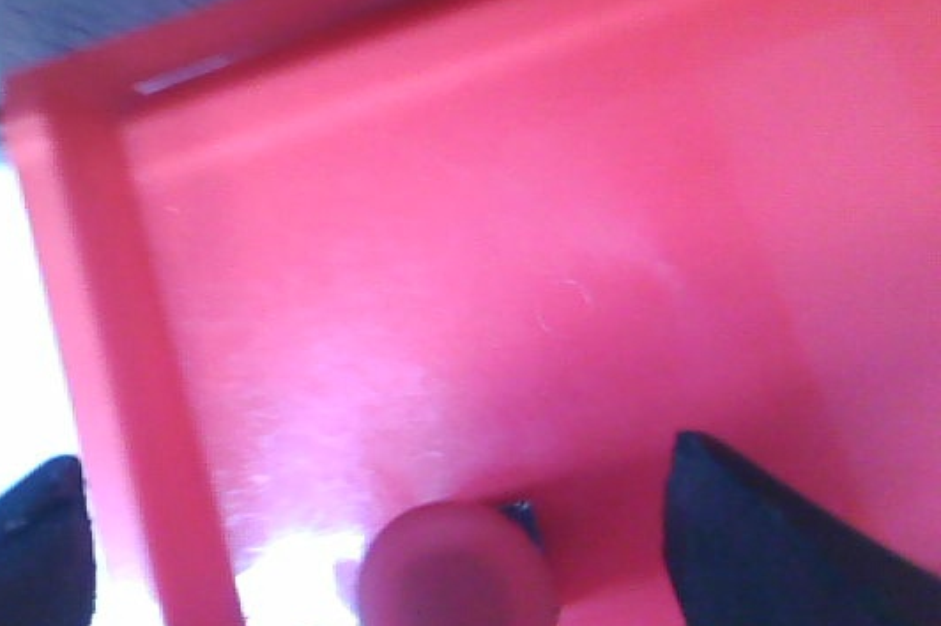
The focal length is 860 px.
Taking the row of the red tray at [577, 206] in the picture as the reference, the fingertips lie below it.
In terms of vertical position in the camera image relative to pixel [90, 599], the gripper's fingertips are further up.
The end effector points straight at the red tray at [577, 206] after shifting 2 inches to the right and 0 inches up.
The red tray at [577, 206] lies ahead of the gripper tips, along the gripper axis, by 5 inches.
